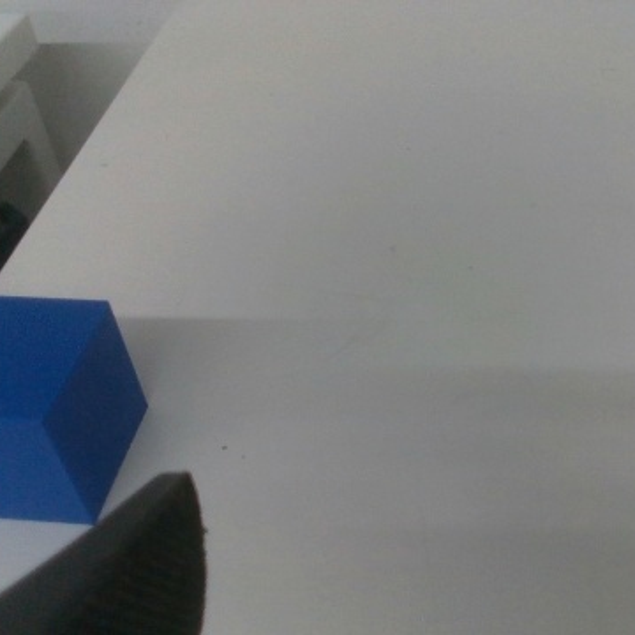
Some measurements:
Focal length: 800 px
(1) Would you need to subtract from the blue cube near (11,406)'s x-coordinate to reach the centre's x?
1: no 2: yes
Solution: 1: no
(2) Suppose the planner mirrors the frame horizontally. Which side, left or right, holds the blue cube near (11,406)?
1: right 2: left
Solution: 1: right
